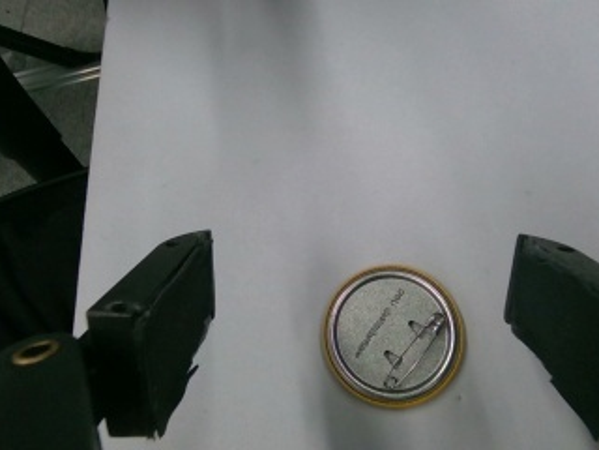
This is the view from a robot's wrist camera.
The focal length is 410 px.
1. How far into the scene is the spot at pixel column 420, row 323, counting from the camera?
12.9 cm
2. How far into the scene is the round pin badge at column 394, row 334, counting from the camera?
12.9 cm
3. How far into the scene is the spot at pixel column 83, row 107, counting from the camera?
117.2 cm
4. How far into the scene is the spot at pixel column 38, row 282, counting from the camera?
28.9 cm
5. How far into the scene is the spot at pixel column 182, row 53, counting from the camera?
20.8 cm
6. How far into the scene is the spot at pixel column 360, row 184, counting from the camera?
15.6 cm
7. Find which of the spot at pixel column 549, row 105 and the spot at pixel column 116, row 59 lies farther from the camera.
The spot at pixel column 116, row 59
8. Between the round pin badge at column 394, row 334 and the spot at pixel column 38, row 282, what's the distance?
26.4 cm
